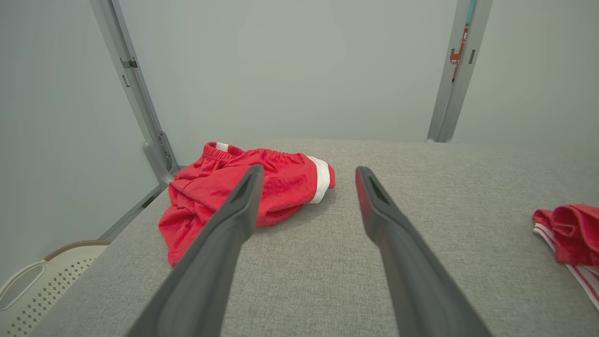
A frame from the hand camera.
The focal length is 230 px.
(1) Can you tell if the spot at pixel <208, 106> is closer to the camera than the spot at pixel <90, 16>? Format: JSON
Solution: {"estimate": false}
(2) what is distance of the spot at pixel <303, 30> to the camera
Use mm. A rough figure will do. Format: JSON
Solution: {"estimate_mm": 626}
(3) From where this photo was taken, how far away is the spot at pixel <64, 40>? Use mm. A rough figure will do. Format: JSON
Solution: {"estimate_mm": 506}
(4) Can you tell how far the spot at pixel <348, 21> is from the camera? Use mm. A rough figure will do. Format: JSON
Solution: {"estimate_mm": 597}
